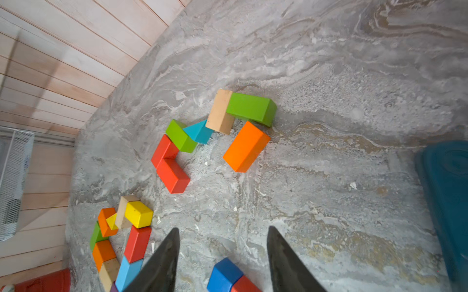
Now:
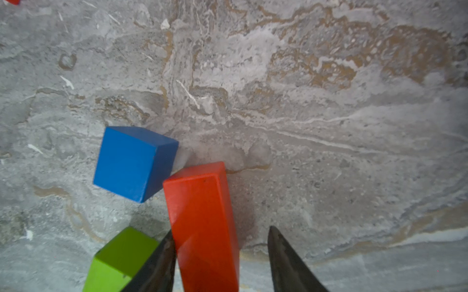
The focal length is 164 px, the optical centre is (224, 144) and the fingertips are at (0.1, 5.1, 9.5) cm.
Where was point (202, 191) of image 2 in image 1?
out of view
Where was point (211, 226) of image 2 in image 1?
out of view
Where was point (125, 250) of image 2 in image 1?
out of view
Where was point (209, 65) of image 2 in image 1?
[254, 232]
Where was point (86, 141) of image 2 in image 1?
[202, 257]
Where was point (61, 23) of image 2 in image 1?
[196, 201]
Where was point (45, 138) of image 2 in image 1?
[186, 250]
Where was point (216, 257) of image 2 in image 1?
out of view
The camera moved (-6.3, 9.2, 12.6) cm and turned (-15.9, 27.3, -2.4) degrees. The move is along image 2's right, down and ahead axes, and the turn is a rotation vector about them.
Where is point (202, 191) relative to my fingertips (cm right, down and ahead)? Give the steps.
Match in image 1: out of view, so can't triangulate
Depth ≈ 7.6 cm
Right of the camera = (x − centre x) × depth / focal length = (202 − 224) × 7.6 / 164 = -1.0 cm
Down from the camera = (y − centre y) × depth / focal length = (191 − 144) × 7.6 / 164 = 2.2 cm
From the fingertips = (right, down, depth) − fingertips = (-1.0, 2.2, 7.6) − (0.1, 5.1, 9.5) = (-1.1, -2.9, -1.9) cm
Would the fingertips close on that exact spot? no
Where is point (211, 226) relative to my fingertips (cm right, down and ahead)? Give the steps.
Match in image 1: out of view, so can't triangulate
Depth ≈ 7.6 cm
Right of the camera ≈ -0.6 cm
Down from the camera ≈ 3.6 cm
From the fingertips = (right, down, depth) − fingertips = (-0.6, 3.6, 7.6) − (0.1, 5.1, 9.5) = (-0.7, -1.5, -1.9) cm
Would the fingertips close on that exact spot? no
